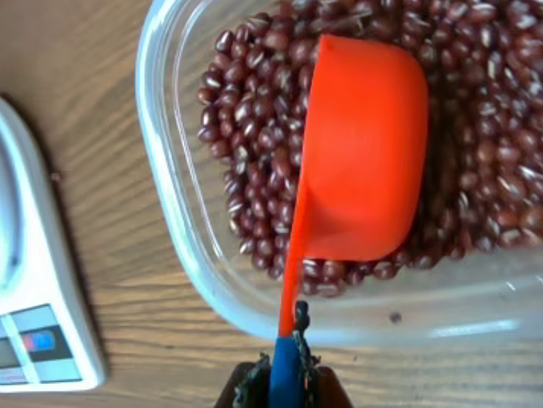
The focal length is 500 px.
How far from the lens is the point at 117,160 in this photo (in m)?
0.294

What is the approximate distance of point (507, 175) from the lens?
0.410ft

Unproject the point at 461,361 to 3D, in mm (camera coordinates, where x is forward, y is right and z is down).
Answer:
(184, 73, 60)

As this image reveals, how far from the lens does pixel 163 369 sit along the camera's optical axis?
295 mm

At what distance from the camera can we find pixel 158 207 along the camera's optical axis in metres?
0.277

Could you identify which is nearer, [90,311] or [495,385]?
[495,385]

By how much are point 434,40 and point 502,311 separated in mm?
74

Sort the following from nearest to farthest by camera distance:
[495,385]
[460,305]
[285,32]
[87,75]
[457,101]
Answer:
[460,305]
[457,101]
[285,32]
[495,385]
[87,75]

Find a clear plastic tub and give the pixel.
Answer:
(175,213)

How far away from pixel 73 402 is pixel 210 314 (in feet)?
0.567

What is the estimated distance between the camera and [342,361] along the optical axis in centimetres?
21.7

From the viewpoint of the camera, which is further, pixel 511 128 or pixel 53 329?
pixel 53 329

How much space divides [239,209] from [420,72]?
0.246 feet

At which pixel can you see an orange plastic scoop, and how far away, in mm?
(364, 145), 115 mm

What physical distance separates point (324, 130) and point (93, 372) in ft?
0.879

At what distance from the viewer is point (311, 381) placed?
0.082 metres

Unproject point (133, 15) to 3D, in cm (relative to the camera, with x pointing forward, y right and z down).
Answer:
(26.9, -7.3, -10.0)

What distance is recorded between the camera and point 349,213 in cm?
11.8

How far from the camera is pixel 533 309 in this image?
100mm
